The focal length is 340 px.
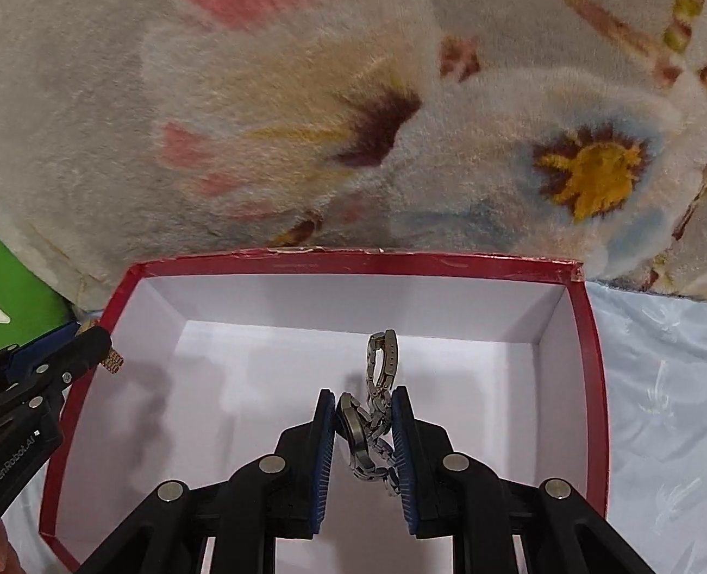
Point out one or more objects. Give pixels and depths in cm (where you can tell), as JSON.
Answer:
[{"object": "light blue sheet", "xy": [688, 414]}, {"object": "red box", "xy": [593, 376], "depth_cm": 11.9}, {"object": "silver watch", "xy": [370, 424], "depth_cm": 11.1}]

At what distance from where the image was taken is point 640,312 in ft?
0.64

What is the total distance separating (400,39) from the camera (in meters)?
0.11

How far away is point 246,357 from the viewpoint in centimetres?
26.5

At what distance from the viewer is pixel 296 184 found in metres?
0.19

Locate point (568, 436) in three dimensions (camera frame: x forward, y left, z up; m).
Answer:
(0.132, -0.108, -0.073)

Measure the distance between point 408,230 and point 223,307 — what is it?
0.16 meters

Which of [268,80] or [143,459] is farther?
[143,459]

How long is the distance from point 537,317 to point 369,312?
4.33 inches

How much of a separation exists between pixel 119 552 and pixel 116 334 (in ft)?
0.80

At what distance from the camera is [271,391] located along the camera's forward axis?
242 mm

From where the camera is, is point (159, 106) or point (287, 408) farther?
point (287, 408)

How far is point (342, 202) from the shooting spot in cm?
20.3

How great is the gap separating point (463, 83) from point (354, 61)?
0.162ft

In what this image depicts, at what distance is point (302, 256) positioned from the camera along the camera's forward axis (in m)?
0.19

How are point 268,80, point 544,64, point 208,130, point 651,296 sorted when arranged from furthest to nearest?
1. point 651,296
2. point 208,130
3. point 268,80
4. point 544,64

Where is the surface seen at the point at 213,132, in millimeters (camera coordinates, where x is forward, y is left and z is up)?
(164, 78, 88)

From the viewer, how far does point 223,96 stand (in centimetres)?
14.4
